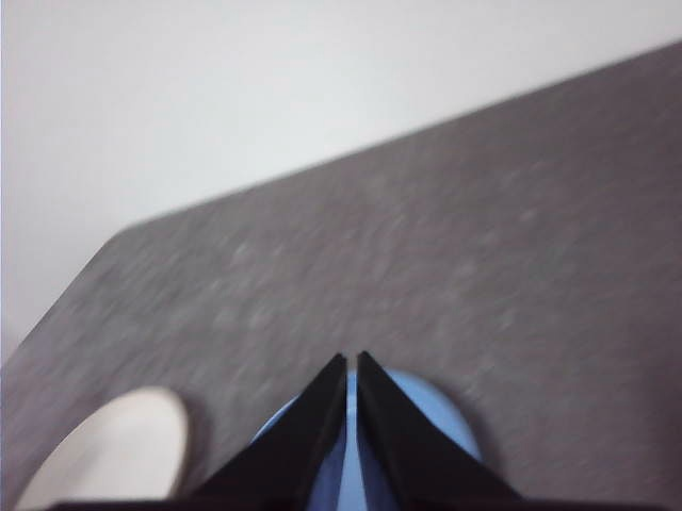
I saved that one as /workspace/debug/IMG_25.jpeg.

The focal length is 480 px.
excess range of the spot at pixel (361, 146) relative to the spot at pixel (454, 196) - 21.6 centimeters
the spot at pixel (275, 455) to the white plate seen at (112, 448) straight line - 50.2 centimeters
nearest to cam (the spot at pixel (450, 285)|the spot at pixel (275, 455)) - the spot at pixel (275, 455)
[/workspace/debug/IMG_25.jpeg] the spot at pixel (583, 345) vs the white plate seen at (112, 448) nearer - the spot at pixel (583, 345)
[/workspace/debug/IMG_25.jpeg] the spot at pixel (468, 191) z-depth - 55.3 centimeters
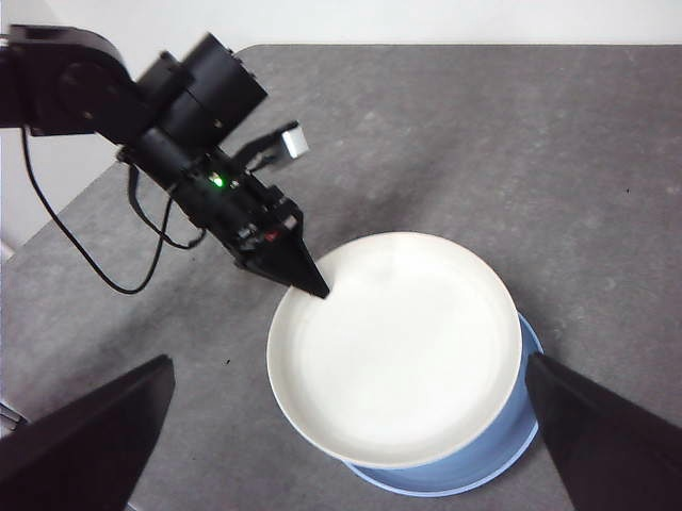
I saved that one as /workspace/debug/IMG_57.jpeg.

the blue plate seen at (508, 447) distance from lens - 37.4 centimeters
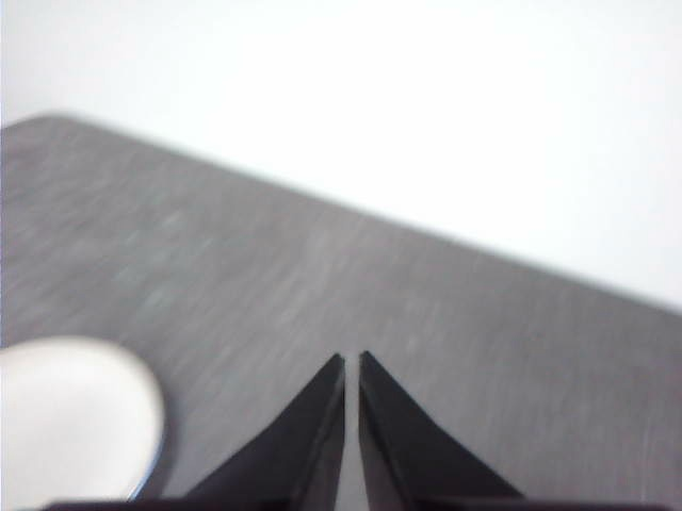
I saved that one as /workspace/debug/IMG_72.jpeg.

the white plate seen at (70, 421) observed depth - 43.3 centimeters
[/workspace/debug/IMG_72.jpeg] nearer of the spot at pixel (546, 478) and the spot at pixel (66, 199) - the spot at pixel (546, 478)
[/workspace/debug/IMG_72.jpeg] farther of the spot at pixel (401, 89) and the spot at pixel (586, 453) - the spot at pixel (401, 89)
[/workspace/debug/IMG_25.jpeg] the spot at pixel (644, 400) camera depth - 30.6 centimeters
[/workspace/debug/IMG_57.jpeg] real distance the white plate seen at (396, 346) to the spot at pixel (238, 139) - 51.6 centimeters
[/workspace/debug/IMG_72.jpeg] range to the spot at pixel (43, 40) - 88.4 centimeters
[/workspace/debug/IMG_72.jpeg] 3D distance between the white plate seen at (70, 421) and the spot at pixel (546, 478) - 45.3 centimeters
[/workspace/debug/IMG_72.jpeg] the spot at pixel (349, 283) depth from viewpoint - 67.1 centimeters
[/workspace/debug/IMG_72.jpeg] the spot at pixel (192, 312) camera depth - 58.1 centimeters
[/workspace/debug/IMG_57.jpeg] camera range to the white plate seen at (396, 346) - 39.0 centimeters
